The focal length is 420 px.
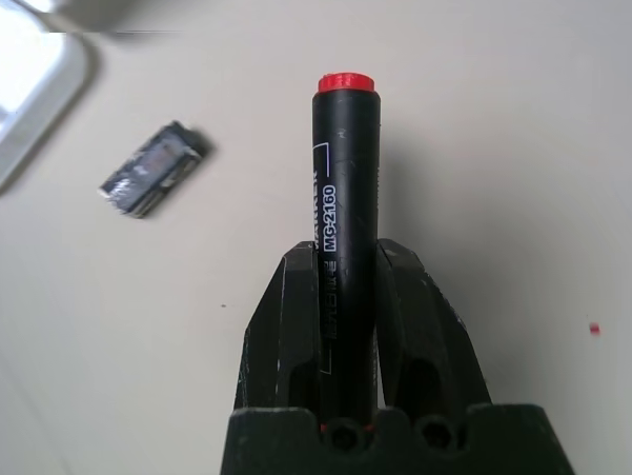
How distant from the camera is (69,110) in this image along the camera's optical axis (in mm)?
181

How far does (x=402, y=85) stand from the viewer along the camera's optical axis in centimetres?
18.5

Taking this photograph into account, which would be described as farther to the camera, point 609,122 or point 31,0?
point 609,122

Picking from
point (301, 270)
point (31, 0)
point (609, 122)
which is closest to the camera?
point (301, 270)

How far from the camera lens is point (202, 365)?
0.570 feet

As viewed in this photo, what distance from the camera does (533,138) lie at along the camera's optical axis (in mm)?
184

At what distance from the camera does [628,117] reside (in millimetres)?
186

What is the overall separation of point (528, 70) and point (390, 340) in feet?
0.521

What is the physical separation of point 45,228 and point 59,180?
21 mm

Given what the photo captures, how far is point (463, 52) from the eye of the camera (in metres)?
0.186

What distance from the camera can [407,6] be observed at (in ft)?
0.614

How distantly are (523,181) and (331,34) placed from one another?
0.108 metres

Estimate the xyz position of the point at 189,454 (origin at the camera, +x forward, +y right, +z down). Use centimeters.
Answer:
(17.1, -5.2, 9.0)

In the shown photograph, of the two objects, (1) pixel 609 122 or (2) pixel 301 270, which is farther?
(1) pixel 609 122

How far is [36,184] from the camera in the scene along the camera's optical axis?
0.178 meters

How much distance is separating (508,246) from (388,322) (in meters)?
0.111

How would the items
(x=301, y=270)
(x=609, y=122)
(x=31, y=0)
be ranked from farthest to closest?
(x=609, y=122) → (x=31, y=0) → (x=301, y=270)

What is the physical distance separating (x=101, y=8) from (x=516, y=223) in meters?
0.211

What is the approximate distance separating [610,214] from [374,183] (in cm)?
13.5

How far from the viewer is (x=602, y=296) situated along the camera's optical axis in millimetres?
180

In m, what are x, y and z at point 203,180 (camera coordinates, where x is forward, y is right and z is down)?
(0.181, -0.049, -0.025)

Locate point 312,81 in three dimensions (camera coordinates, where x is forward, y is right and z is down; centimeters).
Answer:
(18.5, -0.1, -7.0)
